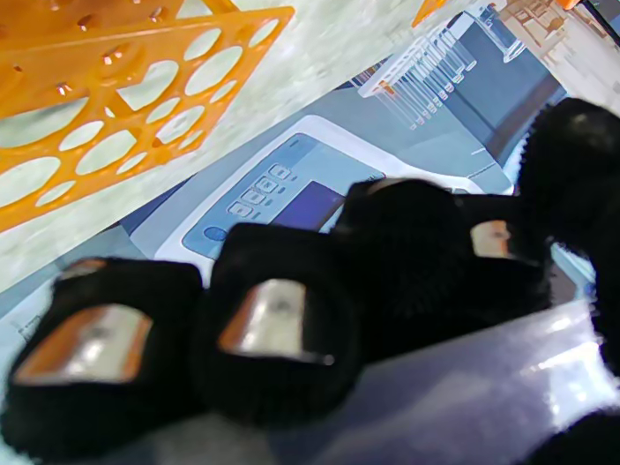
Between the spot at pixel [193, 230] and the spot at pixel [416, 166], the one closer to the camera is the spot at pixel [193, 230].
The distance between the camera and the spot at pixel [521, 100] comes out to 1.149 meters.
Relative to the camera, the spot at pixel [371, 234] sits at a depth of 0.077 meters.
As far as I can tell, the spot at pixel [165, 333] is 0.070 meters from the camera.
Going straight from the spot at pixel [371, 234] to the spot at pixel [201, 90] covers 0.158 meters.
The spot at pixel [201, 90] sits 0.211 meters from the camera.
The camera is separated from the spot at pixel [356, 123] by 0.910 meters.
